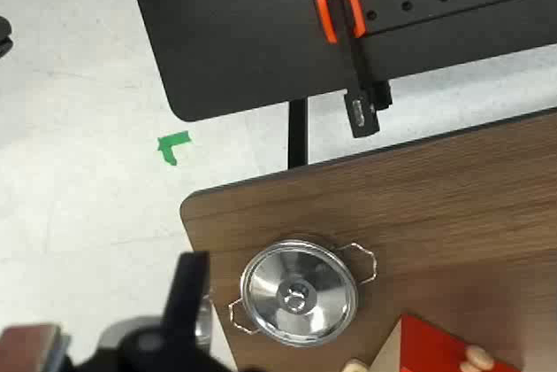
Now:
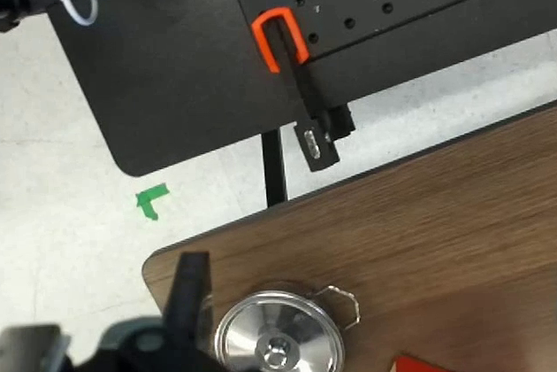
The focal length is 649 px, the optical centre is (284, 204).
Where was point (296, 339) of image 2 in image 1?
[315, 287]
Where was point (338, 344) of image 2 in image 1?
[353, 296]
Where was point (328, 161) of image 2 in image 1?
[369, 130]
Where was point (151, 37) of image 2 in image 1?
out of view
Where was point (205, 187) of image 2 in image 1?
[226, 139]
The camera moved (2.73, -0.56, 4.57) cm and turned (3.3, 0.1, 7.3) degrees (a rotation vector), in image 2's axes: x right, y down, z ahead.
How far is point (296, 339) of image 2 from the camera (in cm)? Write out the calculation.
Match in image 1: (315, 287)
Lens distortion: small
Without the rotation = (315, 287) rotated by (-3.3, -0.1, -7.3) degrees = (327, 321)
Shift in x = 327 - 296 = 31 px
Pixels from centre = 327 - 284 = 43 px
Depth = (focal length × move right - pixels from centre × move ahead) / shift = (649 × 2.73 - 43 × 4.57) / 31 = (1771.77 - 196.51) / 31 = 1575.26 / 31 = 50.8 cm
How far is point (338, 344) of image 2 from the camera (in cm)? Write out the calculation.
Match in image 1: (353, 296)
Lens distortion: small
Without the rotation = (353, 296) rotated by (-3.3, -0.1, -7.3) degrees = (366, 325)
Shift in x = 366 - 338 = 28 px
Pixels from centre = 366 - 284 = 82 px
Depth = (focal length × move right - pixels from centre × move ahead) / shift = (649 × 2.73 - 82 × 4.57) / 28 = (1771.77 - 374.74) / 28 = 1397.03 / 28 = 49.9 cm
